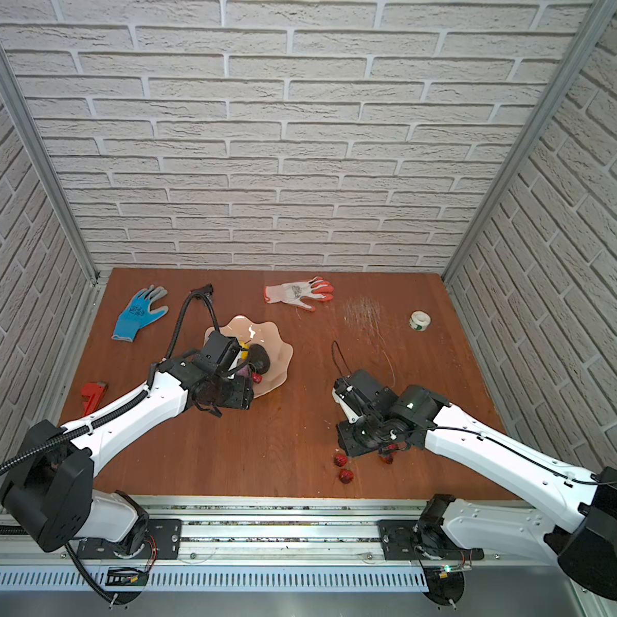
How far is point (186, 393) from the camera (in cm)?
57.6
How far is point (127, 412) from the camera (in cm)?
49.9
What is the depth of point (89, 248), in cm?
119.2
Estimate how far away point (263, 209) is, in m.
1.098
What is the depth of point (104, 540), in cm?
60.3
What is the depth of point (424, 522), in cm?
67.3
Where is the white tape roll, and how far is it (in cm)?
(420, 321), 110.1 cm
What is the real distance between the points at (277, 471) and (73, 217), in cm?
90.5
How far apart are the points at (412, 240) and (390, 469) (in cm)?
71.4
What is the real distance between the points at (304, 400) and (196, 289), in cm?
48.2
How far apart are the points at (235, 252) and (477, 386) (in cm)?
80.7
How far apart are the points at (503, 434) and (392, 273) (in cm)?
85.8
